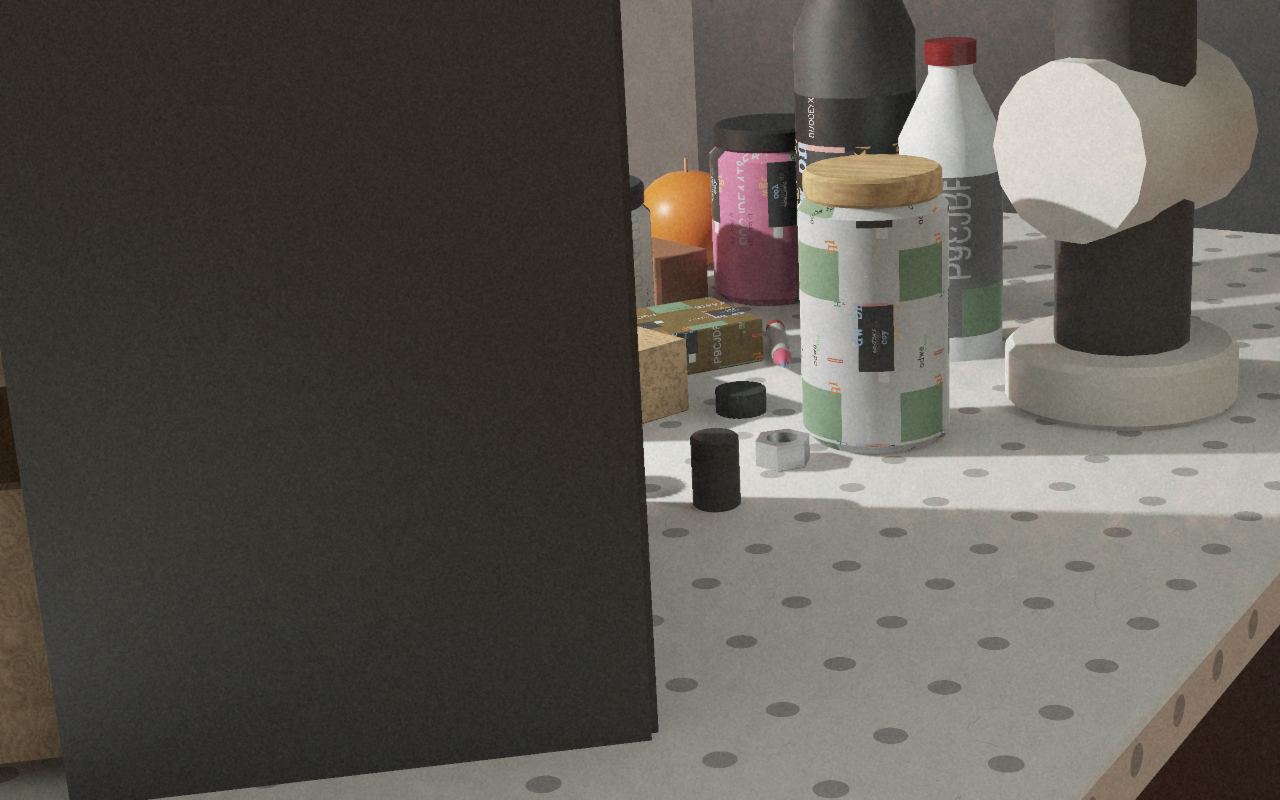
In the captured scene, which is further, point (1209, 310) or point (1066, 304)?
point (1209, 310)

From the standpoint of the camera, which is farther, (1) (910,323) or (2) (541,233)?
(1) (910,323)

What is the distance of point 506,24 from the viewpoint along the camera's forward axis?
25.57 inches

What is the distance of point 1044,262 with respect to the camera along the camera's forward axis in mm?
1404

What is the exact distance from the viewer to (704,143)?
5.600 feet

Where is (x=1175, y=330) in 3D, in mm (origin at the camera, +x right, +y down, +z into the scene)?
(287, -37, 1057)

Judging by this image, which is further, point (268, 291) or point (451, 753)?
point (451, 753)

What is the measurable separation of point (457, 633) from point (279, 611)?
64mm

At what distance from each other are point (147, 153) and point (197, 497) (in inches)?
4.73

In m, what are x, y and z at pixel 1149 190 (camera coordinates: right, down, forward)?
(0.259, -0.106, 1.000)

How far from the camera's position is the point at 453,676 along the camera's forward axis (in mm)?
714

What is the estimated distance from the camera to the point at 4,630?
0.703 m

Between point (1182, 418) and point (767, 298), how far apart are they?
353mm

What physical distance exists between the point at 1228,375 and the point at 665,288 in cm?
41.2

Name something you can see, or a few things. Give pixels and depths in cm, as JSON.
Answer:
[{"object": "marker", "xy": [778, 343], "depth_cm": 119.6}, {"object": "cap", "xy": [740, 399], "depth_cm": 109.3}]

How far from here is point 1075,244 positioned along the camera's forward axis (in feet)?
3.448

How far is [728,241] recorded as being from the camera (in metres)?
1.321

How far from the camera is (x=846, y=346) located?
1.009 meters
